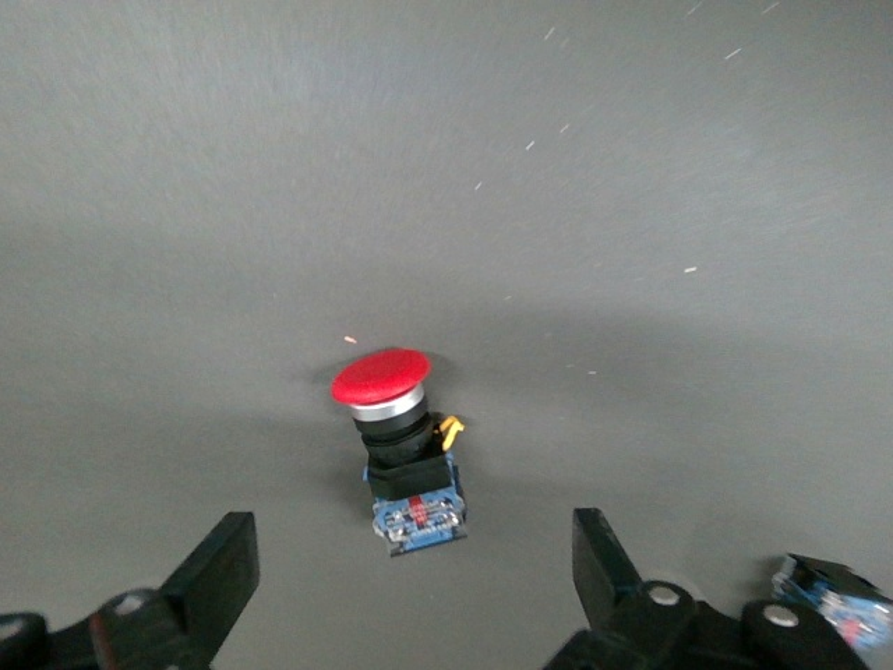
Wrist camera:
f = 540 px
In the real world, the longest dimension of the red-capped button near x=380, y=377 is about 4 cm.
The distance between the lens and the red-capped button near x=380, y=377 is 20 cm.
